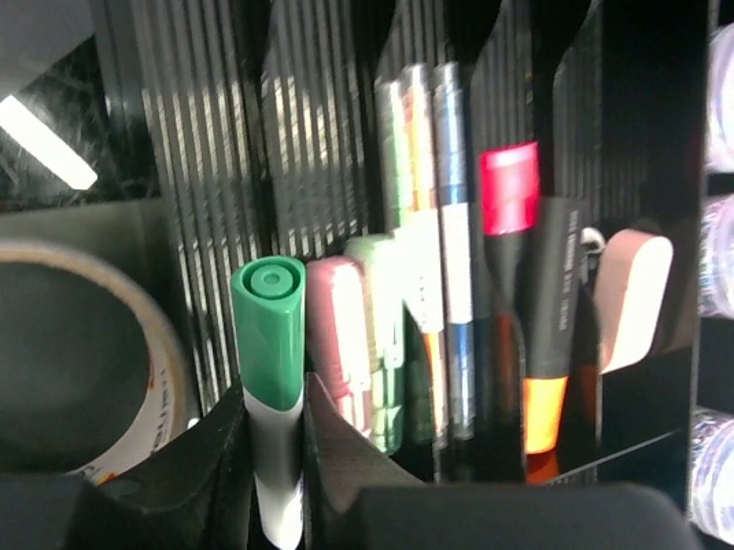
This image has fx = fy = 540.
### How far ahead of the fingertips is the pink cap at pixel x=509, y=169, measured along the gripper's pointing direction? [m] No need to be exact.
about 0.11 m

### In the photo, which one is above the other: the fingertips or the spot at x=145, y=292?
the spot at x=145, y=292

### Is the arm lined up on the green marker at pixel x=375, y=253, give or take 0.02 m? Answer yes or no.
no

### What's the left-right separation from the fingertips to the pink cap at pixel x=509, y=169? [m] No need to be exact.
right by 0.09 m

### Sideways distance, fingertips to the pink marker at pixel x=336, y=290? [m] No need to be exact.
right by 0.02 m

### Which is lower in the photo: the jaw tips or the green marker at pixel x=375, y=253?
the jaw tips

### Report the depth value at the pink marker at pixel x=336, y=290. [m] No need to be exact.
about 0.18 m

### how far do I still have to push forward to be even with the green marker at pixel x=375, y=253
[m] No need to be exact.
about 0.06 m

